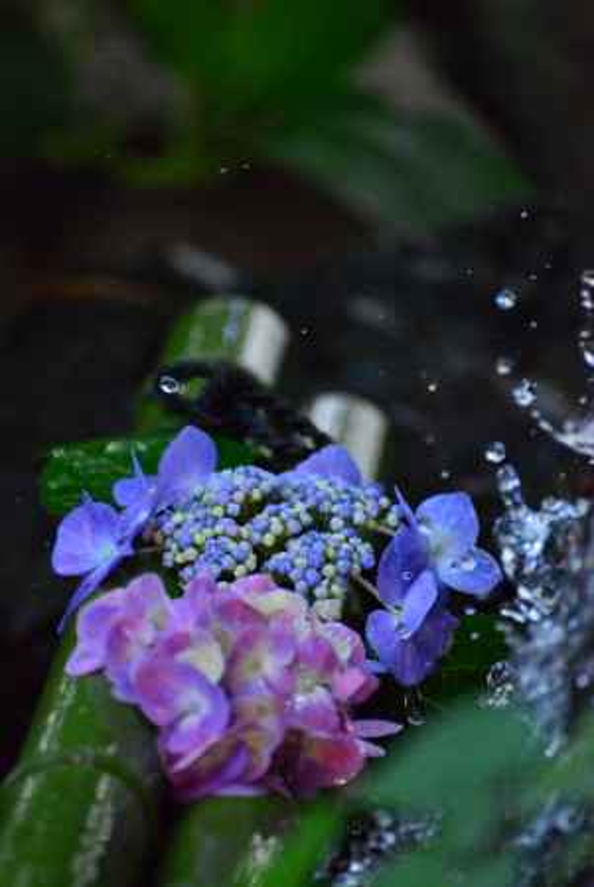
Prompt: How wide should I open the fingers to get around the lacecap hydrangea? Round it.
Response: about 0.14 m

